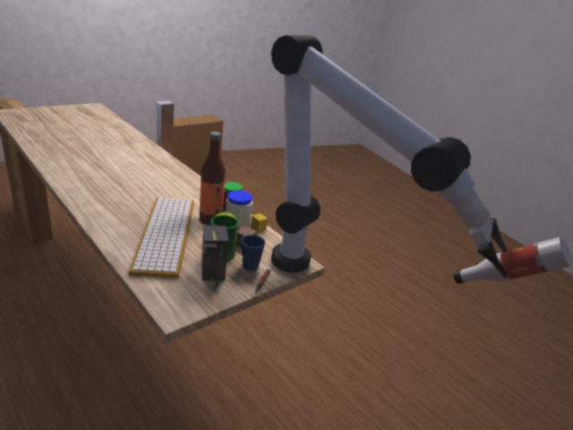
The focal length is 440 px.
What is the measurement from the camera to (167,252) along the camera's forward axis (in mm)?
1247

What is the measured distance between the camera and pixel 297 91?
107.7 cm

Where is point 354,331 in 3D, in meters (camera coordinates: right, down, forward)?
(0.344, 0.582, 2.210)

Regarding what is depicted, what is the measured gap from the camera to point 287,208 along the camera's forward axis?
118.9cm

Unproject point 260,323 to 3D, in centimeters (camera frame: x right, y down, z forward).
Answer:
(-12.6, 53.5, 216.6)

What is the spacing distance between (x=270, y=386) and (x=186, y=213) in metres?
0.864

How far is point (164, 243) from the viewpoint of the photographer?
50.55 inches

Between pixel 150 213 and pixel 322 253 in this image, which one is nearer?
pixel 150 213

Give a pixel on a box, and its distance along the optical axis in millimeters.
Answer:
[214, 253], 1144 millimeters

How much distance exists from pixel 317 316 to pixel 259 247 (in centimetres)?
116.9

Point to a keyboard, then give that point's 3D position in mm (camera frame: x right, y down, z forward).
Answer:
(163, 239), at (-365, 73, 1305)

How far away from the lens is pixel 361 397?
185.8 centimetres

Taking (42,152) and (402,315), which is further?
(402,315)

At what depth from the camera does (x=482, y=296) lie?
2622 millimetres

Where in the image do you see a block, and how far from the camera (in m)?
(259, 222), 1.416 m

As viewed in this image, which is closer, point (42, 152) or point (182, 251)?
point (182, 251)

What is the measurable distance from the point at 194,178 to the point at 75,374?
92.3cm

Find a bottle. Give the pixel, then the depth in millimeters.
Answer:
(212, 183), 1365 millimeters

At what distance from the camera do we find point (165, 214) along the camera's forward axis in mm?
1430

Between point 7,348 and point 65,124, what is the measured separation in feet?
3.322

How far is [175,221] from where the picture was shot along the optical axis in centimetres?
140.3
